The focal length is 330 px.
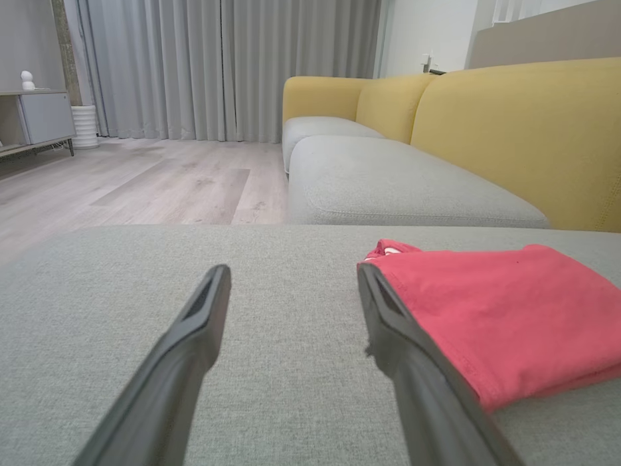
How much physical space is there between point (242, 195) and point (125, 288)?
156.8cm

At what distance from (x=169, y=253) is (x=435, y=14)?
2.445m

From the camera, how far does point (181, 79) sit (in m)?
3.369

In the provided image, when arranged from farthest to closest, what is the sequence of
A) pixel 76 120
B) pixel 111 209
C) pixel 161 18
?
pixel 161 18
pixel 76 120
pixel 111 209

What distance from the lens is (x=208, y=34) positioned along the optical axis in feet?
10.654

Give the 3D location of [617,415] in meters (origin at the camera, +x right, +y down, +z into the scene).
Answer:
(0.196, 0.116, 0.200)

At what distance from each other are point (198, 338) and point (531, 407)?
8.95 inches

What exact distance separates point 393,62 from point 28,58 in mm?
2943

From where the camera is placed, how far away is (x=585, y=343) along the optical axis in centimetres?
21.7

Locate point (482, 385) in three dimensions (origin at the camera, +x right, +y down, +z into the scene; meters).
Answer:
(0.096, 0.085, 0.179)

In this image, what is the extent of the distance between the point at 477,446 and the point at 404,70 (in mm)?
2951

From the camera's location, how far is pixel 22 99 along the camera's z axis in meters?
1.965

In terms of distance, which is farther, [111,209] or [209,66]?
[209,66]

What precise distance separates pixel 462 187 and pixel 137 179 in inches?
75.94

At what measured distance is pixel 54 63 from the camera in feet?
8.666

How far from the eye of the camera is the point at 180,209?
1.565 m

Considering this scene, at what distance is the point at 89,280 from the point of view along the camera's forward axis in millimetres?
303

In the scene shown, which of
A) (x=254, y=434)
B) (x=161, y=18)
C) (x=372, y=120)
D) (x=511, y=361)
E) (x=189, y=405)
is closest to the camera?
(x=189, y=405)

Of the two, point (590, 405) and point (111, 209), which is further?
point (111, 209)

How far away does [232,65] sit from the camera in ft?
11.054

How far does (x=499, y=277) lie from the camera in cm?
26.5

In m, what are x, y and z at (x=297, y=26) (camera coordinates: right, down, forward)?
(-0.128, -2.061, 3.291)

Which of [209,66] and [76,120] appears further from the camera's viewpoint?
[209,66]
